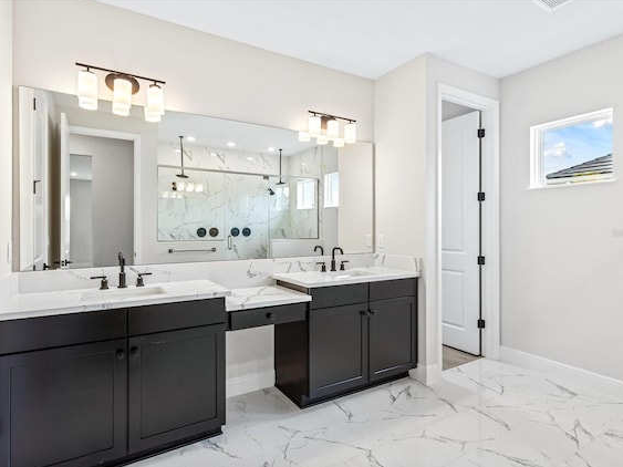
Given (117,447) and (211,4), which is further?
(211,4)

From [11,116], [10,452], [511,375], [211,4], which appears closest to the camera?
[10,452]

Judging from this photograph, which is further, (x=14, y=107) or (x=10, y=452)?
(x=14, y=107)

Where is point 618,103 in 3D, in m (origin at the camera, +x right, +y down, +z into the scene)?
(2.28, -0.97, 2.71)

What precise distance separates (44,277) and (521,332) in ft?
12.6

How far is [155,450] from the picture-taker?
1.97 meters

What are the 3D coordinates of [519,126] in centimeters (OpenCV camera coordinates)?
(193, -99, 336)

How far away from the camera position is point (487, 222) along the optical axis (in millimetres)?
3545

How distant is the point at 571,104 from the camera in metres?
2.99

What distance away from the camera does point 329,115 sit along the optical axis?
3.15 metres

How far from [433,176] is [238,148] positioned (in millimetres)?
1617

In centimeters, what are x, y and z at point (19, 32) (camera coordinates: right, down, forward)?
(-168, -116, 198)

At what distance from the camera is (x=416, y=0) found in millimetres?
2273

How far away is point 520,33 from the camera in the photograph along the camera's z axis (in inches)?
106

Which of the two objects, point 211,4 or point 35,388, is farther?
point 211,4

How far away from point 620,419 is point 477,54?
287 cm

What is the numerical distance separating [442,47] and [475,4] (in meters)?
0.53

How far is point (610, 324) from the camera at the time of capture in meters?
2.77

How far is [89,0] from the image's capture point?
2.18 meters

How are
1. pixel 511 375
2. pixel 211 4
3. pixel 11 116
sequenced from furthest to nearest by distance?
1. pixel 511 375
2. pixel 211 4
3. pixel 11 116

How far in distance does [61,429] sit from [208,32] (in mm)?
2627

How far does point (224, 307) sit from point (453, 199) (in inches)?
109

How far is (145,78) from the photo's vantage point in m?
2.36
